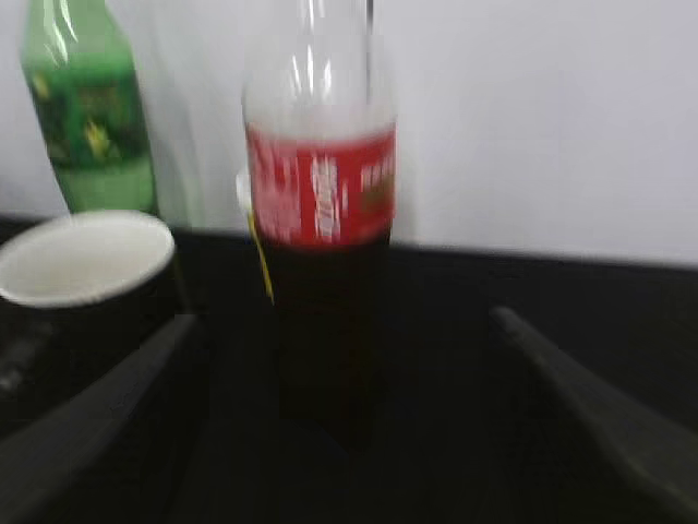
Input: I need to know which is nearer the camera, the point at 264,321 or the point at 277,391.
Output: The point at 277,391 is in front.
Input: The point at 261,411 is how far from the camera?
Output: Depth: 34.2 centimetres.
Input: Would the point at 296,424 be more than 73 centimetres from the camera in this shot? Return a boolean.
Output: false
